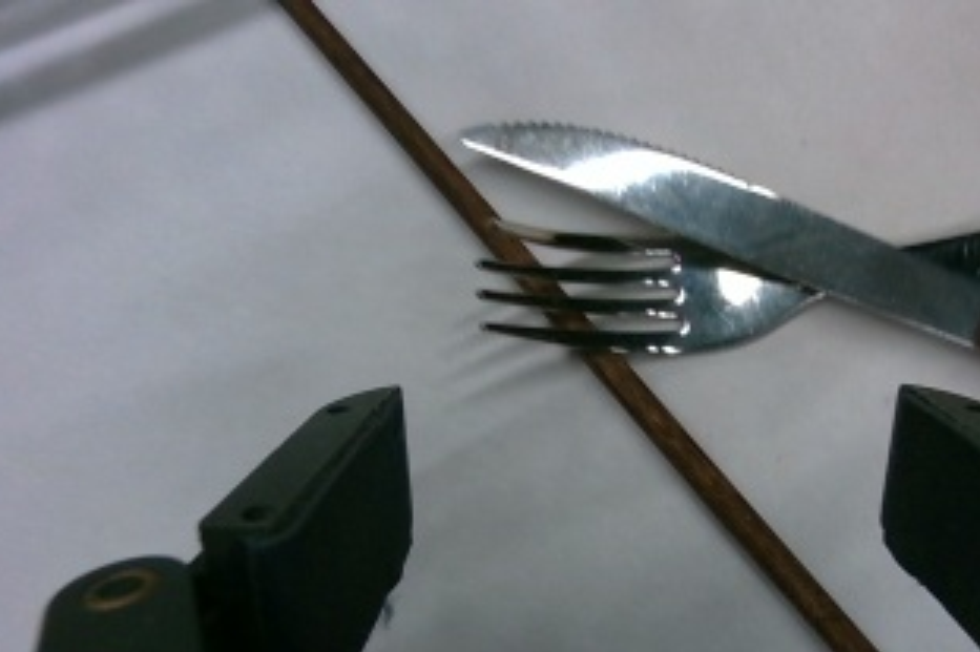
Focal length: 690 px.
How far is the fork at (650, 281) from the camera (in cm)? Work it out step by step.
Physical size ≈ 2.3 cm
Edges: (644, 351), (654, 238)
Size in the image = √((654 - 644)² + (351 - 238)²) = 113 px
Depth = focal length · physical size / size in the image = 690 · 2.3 / 113 = 14.0 cm
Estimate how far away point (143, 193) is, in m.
0.129
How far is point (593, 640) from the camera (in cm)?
12.9
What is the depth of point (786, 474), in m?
0.136
